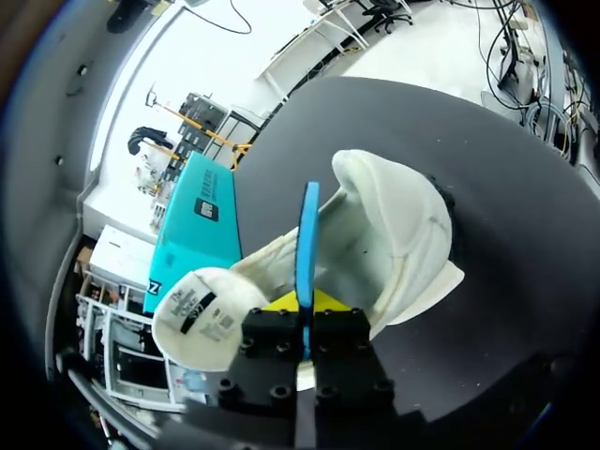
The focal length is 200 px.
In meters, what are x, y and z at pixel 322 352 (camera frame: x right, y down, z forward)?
(0.007, 0.049, 0.062)

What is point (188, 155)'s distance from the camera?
7.398ft

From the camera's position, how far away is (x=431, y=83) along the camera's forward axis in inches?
39.09

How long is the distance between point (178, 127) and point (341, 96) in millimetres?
2836

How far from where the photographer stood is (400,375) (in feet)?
0.36

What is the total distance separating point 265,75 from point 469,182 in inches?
108.63

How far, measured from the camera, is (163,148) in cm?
194.8

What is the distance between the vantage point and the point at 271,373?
5.1 cm

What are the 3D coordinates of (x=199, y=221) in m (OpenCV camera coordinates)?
(-0.199, 0.001, 0.338)

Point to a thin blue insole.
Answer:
[307, 235]

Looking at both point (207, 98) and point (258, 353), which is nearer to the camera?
point (258, 353)

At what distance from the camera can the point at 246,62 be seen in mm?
2023

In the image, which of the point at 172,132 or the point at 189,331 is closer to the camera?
the point at 189,331

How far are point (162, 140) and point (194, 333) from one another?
2.63 m

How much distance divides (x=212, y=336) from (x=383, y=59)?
8.208ft

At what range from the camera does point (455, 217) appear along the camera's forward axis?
5.07 inches

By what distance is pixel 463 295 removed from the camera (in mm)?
103

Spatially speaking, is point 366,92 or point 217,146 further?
point 217,146
